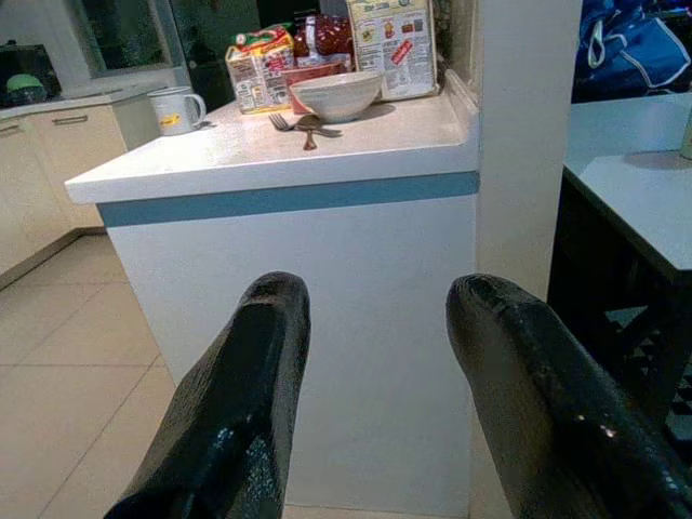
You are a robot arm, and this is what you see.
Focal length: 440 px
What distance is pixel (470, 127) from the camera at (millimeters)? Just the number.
498
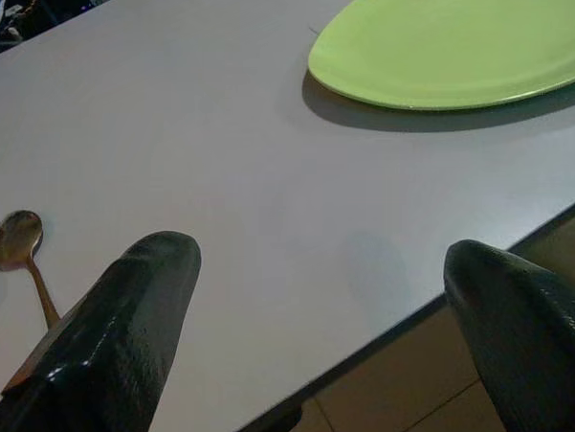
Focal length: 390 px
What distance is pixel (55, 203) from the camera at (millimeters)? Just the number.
295
